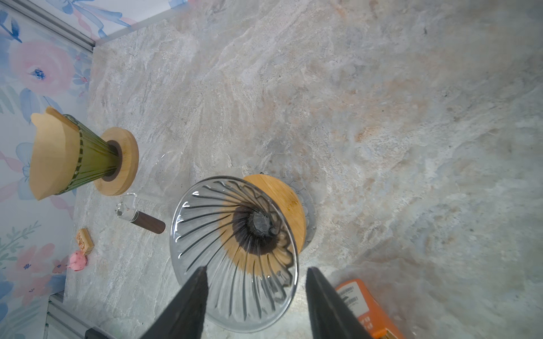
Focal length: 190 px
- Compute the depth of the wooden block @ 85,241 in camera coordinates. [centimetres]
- roughly 48.8 centimetres
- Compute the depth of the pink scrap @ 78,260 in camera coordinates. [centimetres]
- roughly 48.2 centimetres
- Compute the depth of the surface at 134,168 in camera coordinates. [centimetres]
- roughly 28.1 centimetres
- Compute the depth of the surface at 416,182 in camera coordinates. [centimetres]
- roughly 23.8 centimetres
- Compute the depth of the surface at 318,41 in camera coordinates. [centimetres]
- roughly 30.3 centimetres
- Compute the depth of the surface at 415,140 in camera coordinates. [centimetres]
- roughly 24.2 centimetres
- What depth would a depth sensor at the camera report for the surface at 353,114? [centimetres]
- roughly 27.4 centimetres
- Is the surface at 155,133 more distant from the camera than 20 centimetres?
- yes
